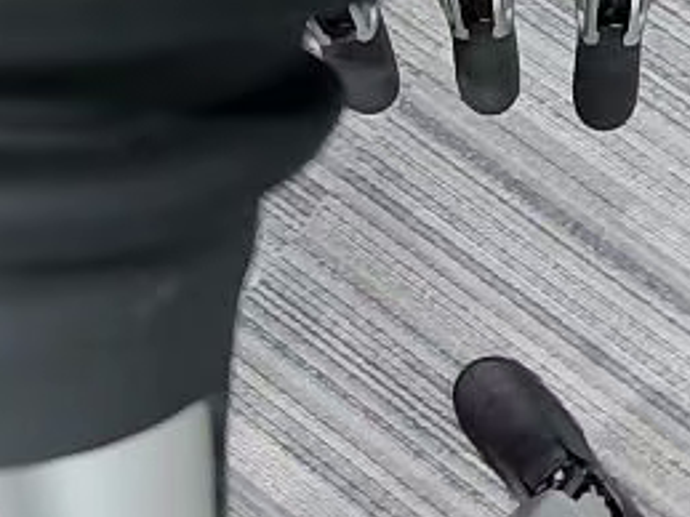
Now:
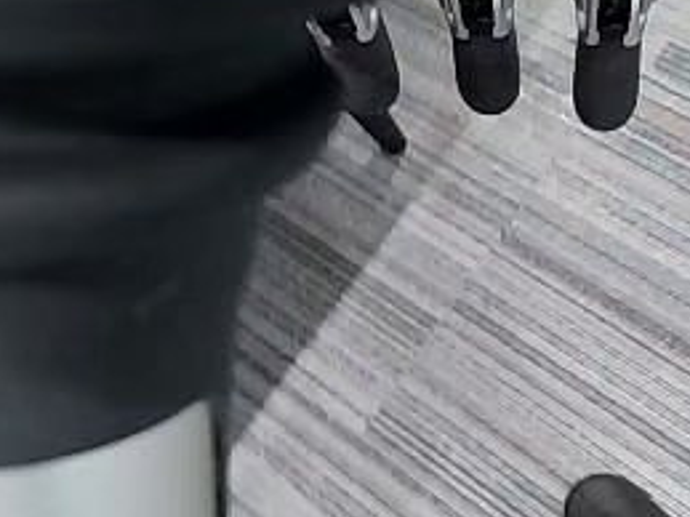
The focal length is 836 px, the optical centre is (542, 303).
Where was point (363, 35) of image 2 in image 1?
on the gripper
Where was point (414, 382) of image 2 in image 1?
[299, 254]
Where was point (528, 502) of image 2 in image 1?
[417, 381]
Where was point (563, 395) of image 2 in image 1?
[459, 274]
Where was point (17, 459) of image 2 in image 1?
on the gripper
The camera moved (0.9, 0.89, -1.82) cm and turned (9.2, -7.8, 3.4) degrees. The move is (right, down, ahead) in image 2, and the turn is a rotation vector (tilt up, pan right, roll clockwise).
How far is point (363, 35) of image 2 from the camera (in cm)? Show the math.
Match in image 1: it moves with the camera, so can't triangulate
Depth ≈ 14.7 cm
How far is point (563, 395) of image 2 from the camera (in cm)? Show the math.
Match in image 1: (459, 274)
Lens distortion: small
With the camera's turn undone = (459, 274) rotated by (-9.2, 7.8, -3.4) degrees = (576, 410)
Parallax in y = 410 - 395 = 15 px
Pixels from centre = 410 - 303 = 107 px
Depth = (focal length · move down - pixels from centre · move ahead) / parallax = (836 · 0.89 - 107 · (-1.82)) / 15 = (744.04 - (-194.74)) / 15 = 938.78 / 15 = 62.6 cm
